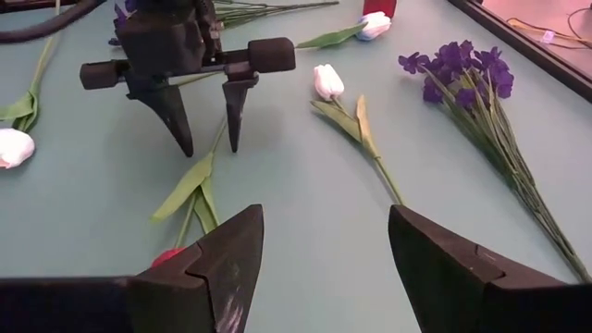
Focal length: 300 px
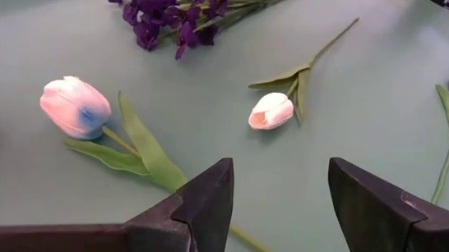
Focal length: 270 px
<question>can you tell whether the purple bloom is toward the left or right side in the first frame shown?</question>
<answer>right</answer>
